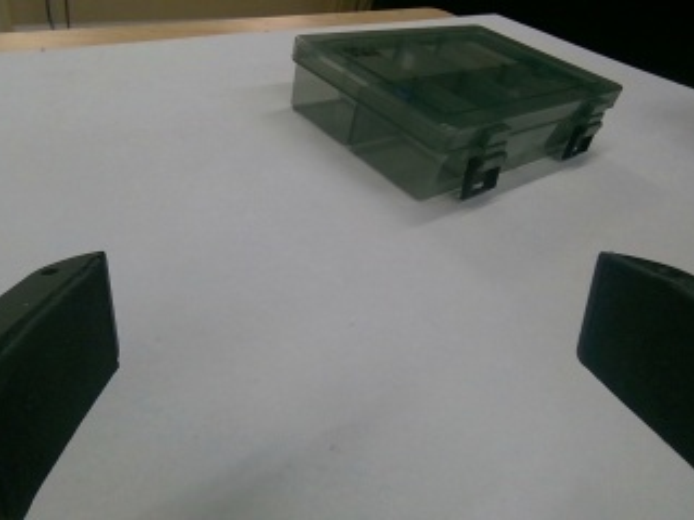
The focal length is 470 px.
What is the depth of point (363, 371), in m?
0.170
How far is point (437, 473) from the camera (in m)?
0.145
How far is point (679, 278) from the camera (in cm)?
7.6
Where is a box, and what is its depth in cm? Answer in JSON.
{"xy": [450, 102], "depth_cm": 26.4}
